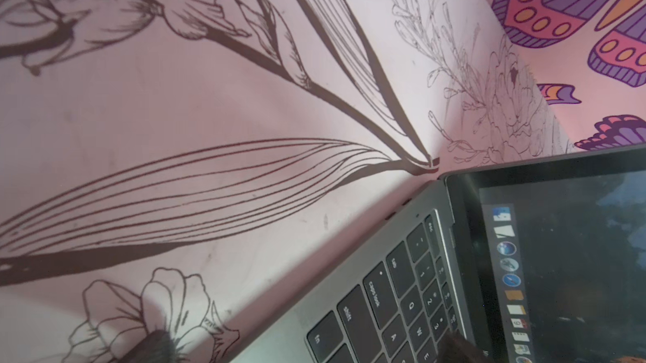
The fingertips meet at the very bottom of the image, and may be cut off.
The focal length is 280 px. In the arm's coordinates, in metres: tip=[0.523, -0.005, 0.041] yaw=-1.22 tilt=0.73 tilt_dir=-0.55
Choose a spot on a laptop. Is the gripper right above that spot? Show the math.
Laptop: at (554, 257)
Going straight down, the gripper lands at: (279, 324)
Error right in the picture ≈ 0.150 m
Error up in the picture ≈ 0.012 m
Picture right, in the arm's axes = (cos(yaw), sin(yaw)) = (cos(-1.22), sin(-1.22)) = (0.344, -0.939)
Picture up, in the arm's axes = (-sin(yaw), cos(yaw)) = (0.939, 0.344)
Move = error right × picture right + error up × picture up = 0.150 × (0.344, -0.939) + 0.012 × (0.939, 0.344) = (0.063, -0.137) m
Goal = tip + move = (0.523, -0.005) + (0.063, -0.137) = (0.586, -0.142) m
Length of the move = √(0.063² + (-0.137)²) = 0.151 m
Lined up (within 0.02 m)? 0.151 ≥ 0.02, so no
